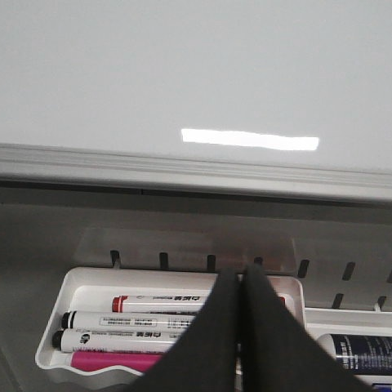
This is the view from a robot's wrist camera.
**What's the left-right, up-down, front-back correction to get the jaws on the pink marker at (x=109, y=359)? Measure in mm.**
left by 97 mm; down by 151 mm; forward by 135 mm

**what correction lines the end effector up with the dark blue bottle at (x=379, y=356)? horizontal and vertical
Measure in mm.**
right by 113 mm; down by 176 mm

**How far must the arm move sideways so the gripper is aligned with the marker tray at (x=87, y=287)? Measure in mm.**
left by 131 mm

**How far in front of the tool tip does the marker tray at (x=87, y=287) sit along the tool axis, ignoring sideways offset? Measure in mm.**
around 192 mm

